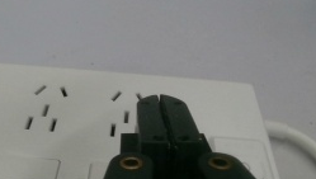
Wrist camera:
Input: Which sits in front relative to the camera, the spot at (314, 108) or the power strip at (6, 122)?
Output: the power strip at (6, 122)
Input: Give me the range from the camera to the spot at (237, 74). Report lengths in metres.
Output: about 0.217 metres
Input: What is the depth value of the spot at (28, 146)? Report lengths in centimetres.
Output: about 12.8 centimetres
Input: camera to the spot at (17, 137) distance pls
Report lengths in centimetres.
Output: about 13.0 centimetres
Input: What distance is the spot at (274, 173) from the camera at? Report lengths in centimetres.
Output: about 13.6 centimetres
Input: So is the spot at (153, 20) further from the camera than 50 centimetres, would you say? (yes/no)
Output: no
